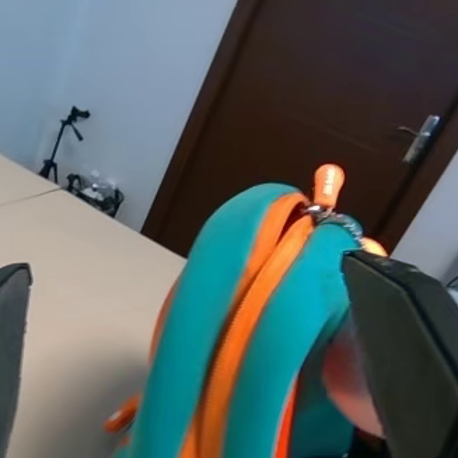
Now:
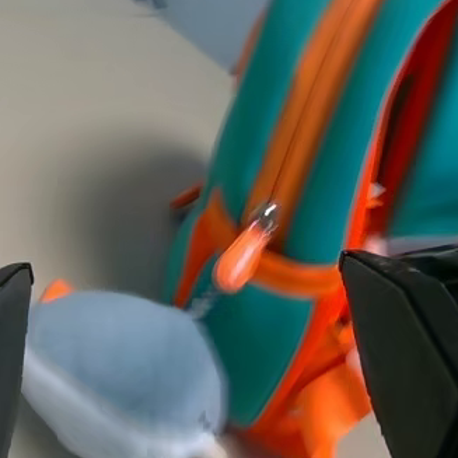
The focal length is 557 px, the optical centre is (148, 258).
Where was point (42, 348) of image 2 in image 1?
out of view
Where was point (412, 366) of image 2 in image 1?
on the gripper
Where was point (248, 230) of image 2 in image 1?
out of view
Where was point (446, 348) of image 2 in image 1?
on the gripper
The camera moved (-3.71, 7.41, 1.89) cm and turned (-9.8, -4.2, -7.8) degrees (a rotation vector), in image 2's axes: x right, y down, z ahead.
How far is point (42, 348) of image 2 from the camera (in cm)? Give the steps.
Match in image 1: out of view, so can't triangulate
Depth by eye ≈ 20.9 cm
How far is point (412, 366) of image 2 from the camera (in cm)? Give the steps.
Match in image 1: it moves with the camera, so can't triangulate
Depth by eye ≈ 9.4 cm
